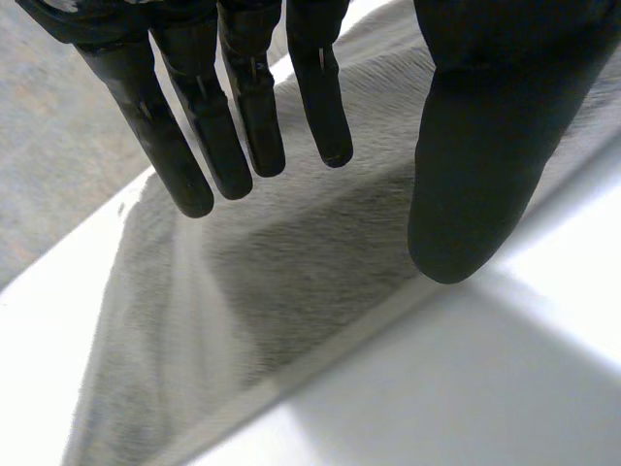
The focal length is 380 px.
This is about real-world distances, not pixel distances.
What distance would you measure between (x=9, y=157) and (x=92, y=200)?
0.109m

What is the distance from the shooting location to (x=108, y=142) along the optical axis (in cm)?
53.7

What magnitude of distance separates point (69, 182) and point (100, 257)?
21.7 cm

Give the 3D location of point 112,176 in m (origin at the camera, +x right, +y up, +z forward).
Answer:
(-0.292, 0.088, 0.554)

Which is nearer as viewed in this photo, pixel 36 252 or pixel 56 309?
pixel 56 309

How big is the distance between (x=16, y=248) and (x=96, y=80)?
26.1 centimetres

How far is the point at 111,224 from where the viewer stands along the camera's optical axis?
1.498 ft

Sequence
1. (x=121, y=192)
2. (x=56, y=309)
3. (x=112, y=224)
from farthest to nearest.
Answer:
(x=121, y=192) → (x=112, y=224) → (x=56, y=309)

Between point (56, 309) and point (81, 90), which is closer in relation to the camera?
point (56, 309)

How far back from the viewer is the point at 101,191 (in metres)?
0.555

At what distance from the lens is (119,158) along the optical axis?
55.1 cm

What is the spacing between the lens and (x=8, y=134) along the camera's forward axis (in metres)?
0.487

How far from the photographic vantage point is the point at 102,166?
1.787ft

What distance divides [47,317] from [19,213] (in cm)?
25.5

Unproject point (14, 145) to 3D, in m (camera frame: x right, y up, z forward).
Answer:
(-0.388, 0.119, 0.493)

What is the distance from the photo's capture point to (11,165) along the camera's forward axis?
0.499m

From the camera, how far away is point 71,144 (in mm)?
519

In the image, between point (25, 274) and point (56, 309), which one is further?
point (25, 274)

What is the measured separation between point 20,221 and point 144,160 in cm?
18.5

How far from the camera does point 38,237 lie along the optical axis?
1.773ft

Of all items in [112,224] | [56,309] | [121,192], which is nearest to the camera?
[56,309]

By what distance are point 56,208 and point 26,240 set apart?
6.2 centimetres

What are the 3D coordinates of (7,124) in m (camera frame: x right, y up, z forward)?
(-0.389, 0.143, 0.483)
